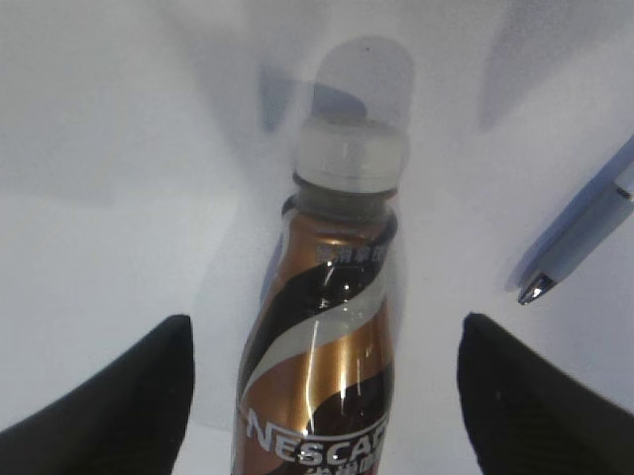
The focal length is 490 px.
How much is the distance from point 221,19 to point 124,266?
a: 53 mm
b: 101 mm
b
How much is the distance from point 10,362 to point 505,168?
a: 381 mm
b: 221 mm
b
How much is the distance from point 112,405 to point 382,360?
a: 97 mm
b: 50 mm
a
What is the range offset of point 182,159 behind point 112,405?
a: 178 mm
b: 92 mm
b
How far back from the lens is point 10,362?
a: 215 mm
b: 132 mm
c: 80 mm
a
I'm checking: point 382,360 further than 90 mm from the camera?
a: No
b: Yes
b
